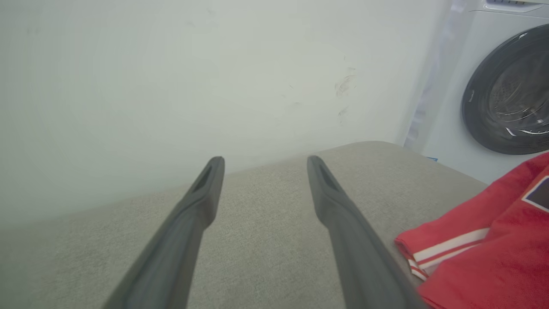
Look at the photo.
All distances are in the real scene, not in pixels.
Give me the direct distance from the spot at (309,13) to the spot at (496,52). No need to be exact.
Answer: about 28 inches
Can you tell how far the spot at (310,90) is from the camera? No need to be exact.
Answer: about 25 inches
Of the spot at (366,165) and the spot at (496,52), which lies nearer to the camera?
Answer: the spot at (366,165)
